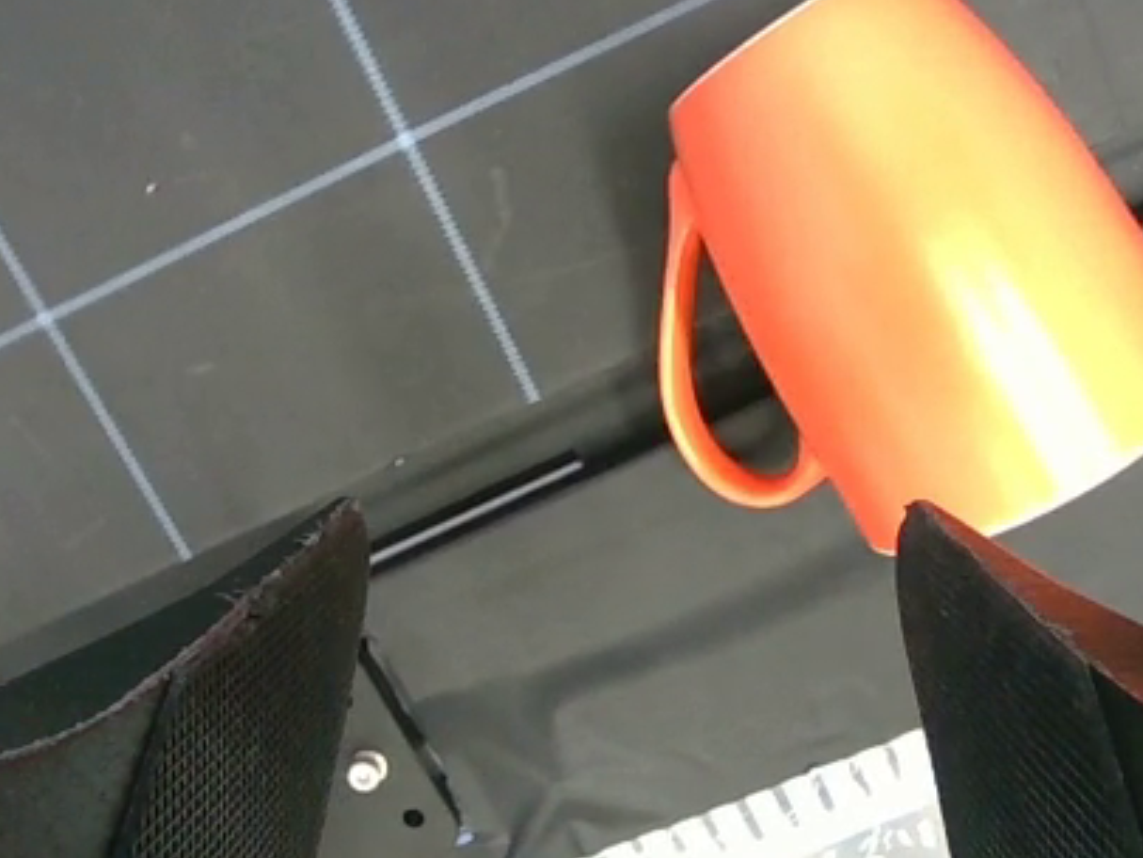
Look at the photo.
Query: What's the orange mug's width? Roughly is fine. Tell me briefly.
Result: Close to 11 cm.
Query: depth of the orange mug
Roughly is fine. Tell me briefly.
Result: The camera is 20 cm from the orange mug.
